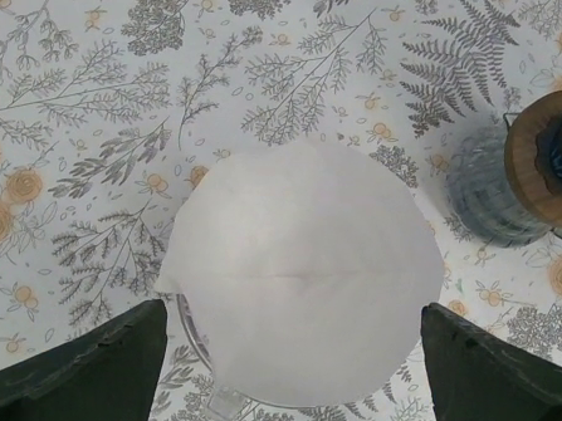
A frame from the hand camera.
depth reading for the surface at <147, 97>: 0.430 m
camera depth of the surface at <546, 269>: 0.440 m
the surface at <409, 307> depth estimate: 0.194 m
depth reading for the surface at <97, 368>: 0.098 m
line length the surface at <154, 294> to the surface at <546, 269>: 0.352 m
